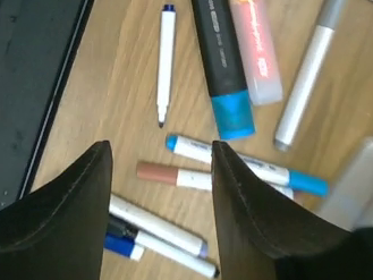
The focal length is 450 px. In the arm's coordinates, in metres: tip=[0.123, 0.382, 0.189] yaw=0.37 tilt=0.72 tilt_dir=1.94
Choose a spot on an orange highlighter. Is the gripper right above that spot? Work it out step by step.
Orange highlighter: at (250, 35)
Spot straight below the gripper: (169, 84)
Gap right in the picture: about 0.055 m
Gap up in the picture: about 0.033 m
Picture right, in the arm's axes = (cos(yaw), sin(yaw)) = (cos(0.37), sin(0.37)) = (0.932, 0.362)
Picture up, in the arm's axes = (-sin(yaw), cos(yaw)) = (-0.362, 0.932)
Move = gap right * picture right + gap up * picture up = 0.055 * (0.932, 0.362) + 0.033 * (-0.362, 0.932) = (0.039, 0.051) m
Goal = tip + move = (0.123, 0.382) + (0.039, 0.051) = (0.162, 0.433) m
Distance to move = sqrt(0.039^2 + 0.051^2) = 0.064 m
Lined up (within 0.02 m)? 0.064 >= 0.02, so no
